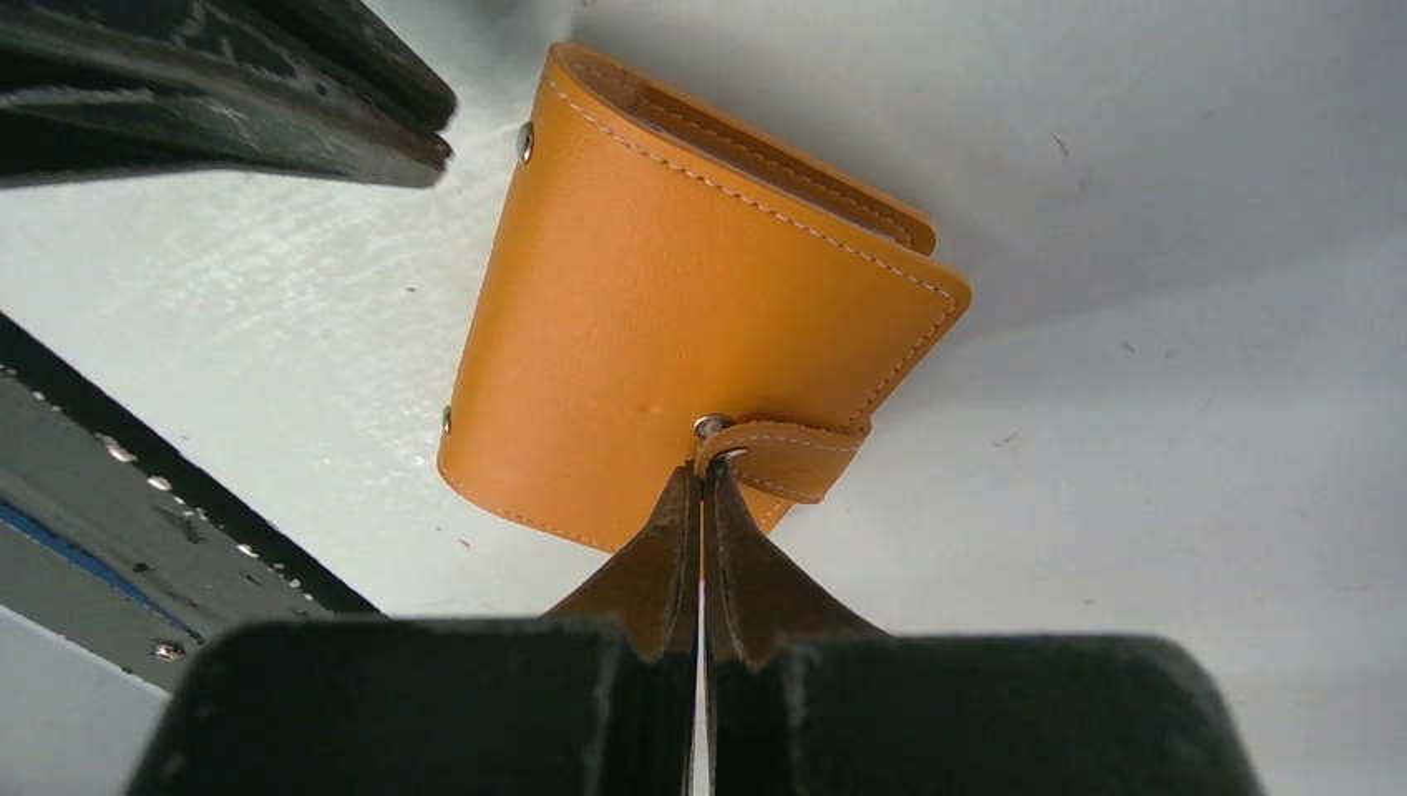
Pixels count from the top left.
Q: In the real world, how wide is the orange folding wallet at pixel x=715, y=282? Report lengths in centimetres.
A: 7.9
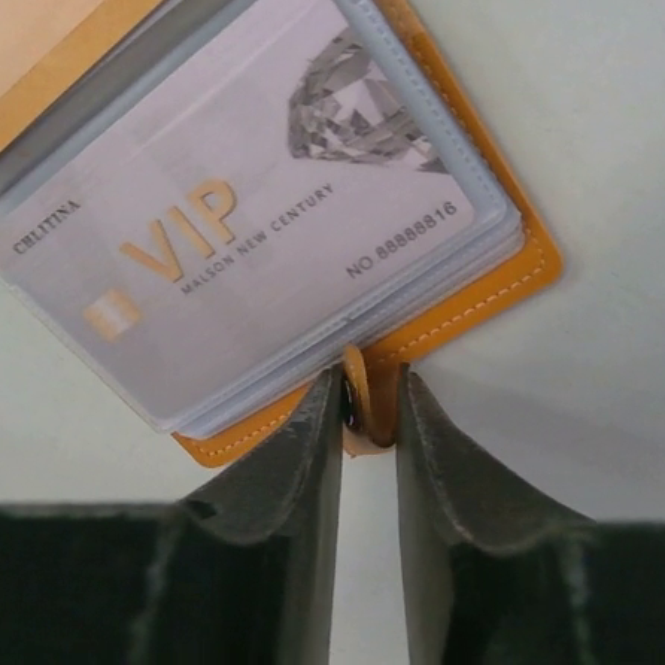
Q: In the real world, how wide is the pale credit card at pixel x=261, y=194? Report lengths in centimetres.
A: 5.6
